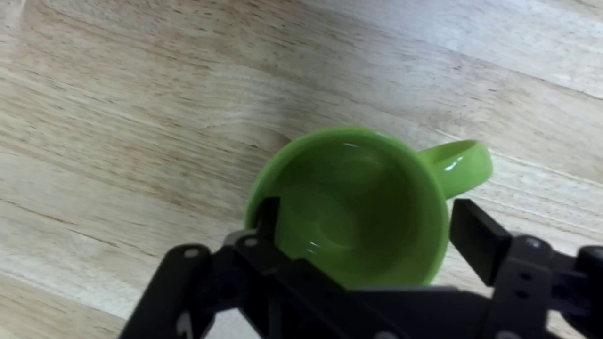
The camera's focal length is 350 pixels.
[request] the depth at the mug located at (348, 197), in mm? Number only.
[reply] 214
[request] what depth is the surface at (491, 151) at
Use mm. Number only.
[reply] 231
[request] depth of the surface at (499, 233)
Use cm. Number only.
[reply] 12.6
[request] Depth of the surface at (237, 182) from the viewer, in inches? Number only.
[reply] 9.6
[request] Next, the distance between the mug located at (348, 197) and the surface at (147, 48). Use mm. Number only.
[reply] 172
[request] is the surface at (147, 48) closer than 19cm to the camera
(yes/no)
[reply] no
